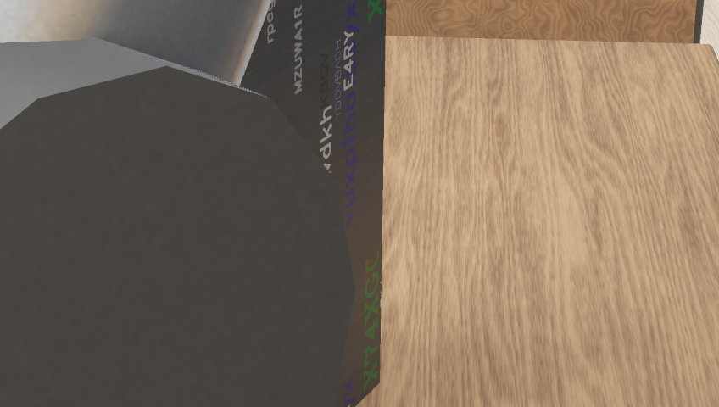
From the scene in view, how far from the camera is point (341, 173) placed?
1.739 feet

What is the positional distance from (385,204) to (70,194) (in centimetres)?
49.2

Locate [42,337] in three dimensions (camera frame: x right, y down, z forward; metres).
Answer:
(-0.044, 0.019, 0.245)

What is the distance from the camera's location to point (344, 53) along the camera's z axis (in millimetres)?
517

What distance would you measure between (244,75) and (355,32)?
2.58 inches

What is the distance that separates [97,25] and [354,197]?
28.9cm

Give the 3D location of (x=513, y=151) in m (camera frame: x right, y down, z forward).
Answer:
(0.069, -0.024, 0.787)

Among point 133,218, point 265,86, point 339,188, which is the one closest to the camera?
point 133,218

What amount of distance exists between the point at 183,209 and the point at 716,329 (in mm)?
406

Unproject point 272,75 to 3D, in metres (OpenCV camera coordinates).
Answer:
(-0.024, -0.035, 0.479)

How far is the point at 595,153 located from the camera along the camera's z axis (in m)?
0.79

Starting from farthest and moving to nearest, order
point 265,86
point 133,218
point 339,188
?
point 339,188 > point 265,86 > point 133,218

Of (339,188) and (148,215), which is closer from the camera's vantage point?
(148,215)

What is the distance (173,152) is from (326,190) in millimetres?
33

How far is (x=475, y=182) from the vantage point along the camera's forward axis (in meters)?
0.75

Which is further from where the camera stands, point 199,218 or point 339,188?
point 339,188

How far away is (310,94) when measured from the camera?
502 millimetres

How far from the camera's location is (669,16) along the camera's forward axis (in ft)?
3.52

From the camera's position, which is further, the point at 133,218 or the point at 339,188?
the point at 339,188

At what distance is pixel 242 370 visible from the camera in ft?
0.90

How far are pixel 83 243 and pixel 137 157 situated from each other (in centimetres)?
1.4

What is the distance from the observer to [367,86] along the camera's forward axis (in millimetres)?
535

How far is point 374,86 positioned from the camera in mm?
540
